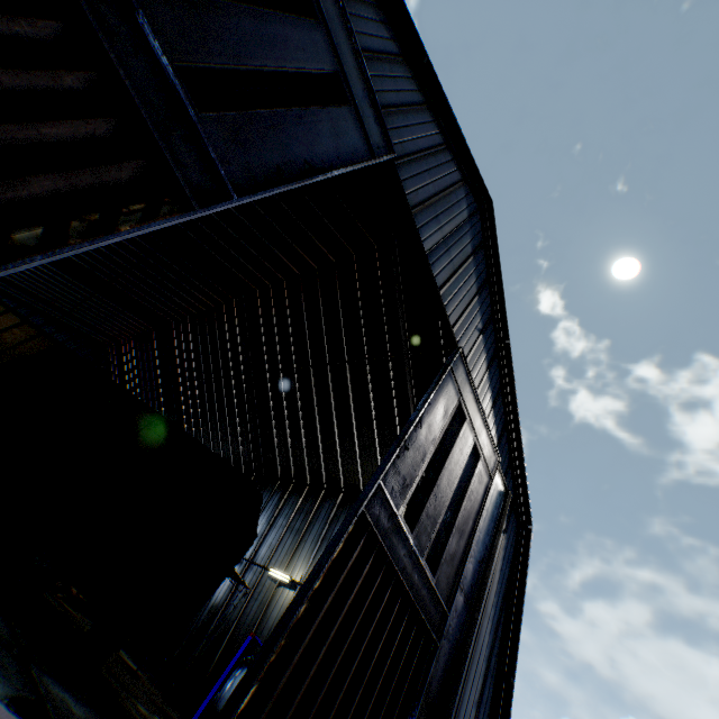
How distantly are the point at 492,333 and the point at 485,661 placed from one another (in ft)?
34.9

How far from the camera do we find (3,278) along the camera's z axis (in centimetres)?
3466

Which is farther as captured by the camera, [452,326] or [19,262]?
[452,326]

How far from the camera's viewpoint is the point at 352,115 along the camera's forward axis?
7.94 m

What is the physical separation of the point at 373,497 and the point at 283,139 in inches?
270

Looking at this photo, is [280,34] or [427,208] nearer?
[280,34]

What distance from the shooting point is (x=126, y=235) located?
13.6 ft

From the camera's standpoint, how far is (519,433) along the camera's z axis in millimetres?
14281

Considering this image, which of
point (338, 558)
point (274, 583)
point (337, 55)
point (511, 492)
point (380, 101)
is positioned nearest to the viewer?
point (338, 558)

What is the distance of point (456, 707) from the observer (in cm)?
923

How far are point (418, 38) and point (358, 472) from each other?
59.4 feet

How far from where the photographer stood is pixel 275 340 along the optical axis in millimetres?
23391

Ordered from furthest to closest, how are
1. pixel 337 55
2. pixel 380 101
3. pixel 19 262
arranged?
pixel 380 101 → pixel 337 55 → pixel 19 262

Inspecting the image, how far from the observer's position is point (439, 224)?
11242 millimetres

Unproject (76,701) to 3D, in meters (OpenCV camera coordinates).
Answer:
(-4.19, 5.08, 5.34)

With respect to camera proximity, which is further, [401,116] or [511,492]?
[511,492]

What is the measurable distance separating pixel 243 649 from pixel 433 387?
38.8 feet

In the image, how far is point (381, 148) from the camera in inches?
344

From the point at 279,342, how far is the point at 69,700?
63.1 ft

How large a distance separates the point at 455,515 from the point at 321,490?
13112 mm

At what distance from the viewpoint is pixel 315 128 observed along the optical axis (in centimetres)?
696

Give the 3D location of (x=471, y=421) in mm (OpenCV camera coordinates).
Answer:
(3459, 1929, 11125)

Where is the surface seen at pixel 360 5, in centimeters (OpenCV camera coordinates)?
(1, -880, 892)
